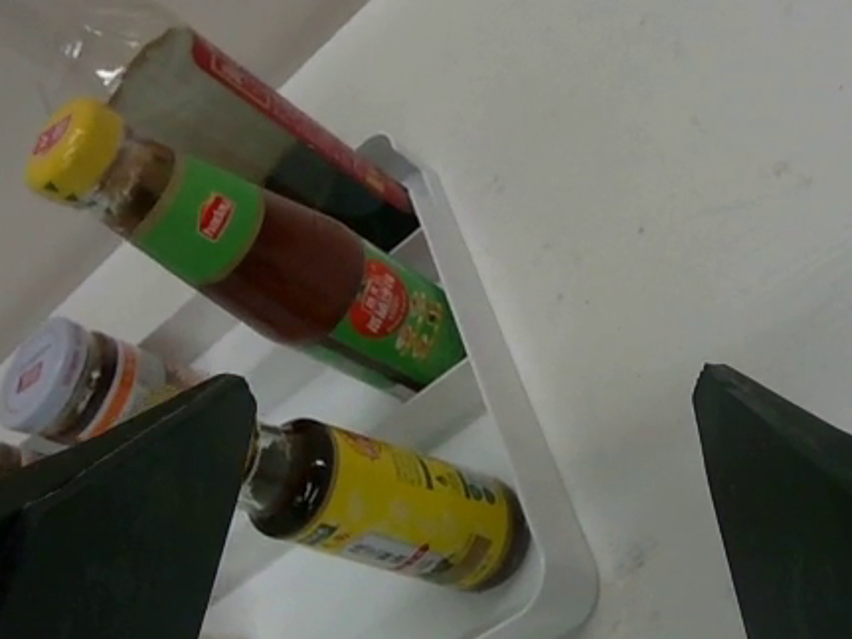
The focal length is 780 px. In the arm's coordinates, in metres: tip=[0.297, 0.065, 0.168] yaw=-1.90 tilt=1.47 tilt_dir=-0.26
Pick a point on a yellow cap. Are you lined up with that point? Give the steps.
Yellow cap: pixel (80, 141)
Going straight down, the gripper lands at: (764, 544)
Gap right in the picture ~ -0.109 m
Gap up in the picture ~ 0.093 m
Picture right, in the arm's axes = (cos(yaw), sin(yaw)) = (cos(-1.90), sin(-1.90)) = (-0.323, -0.946)
Picture up, in the arm's axes = (-sin(yaw), cos(yaw)) = (0.946, -0.323)
Move = gap right * picture right + gap up * picture up = -0.109 * (-0.323, -0.946) + 0.093 * (0.946, -0.323) = (0.123, 0.073) m
Target = tip + move = (0.297, 0.065) + (0.123, 0.073) = (0.420, 0.138) m
Length of the move = sqrt(0.123**2 + 0.073**2) = 0.143 m
Lined up (within 0.02 m)? 0.143 >= 0.02, so no
